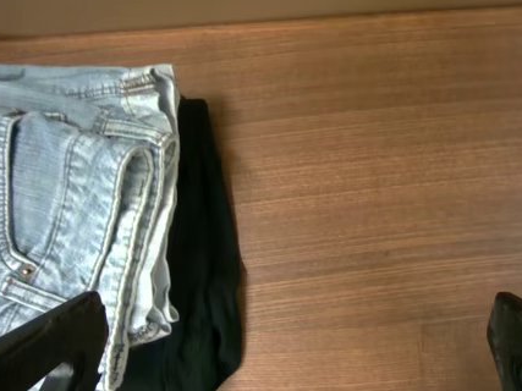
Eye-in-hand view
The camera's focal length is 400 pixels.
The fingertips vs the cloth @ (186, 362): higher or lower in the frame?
In the frame, the fingertips appear higher than the cloth @ (186, 362).
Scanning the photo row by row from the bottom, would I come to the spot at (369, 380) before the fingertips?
Yes.
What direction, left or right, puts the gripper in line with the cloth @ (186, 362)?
I'd say left.
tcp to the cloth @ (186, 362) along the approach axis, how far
Estimated 120 millimetres.
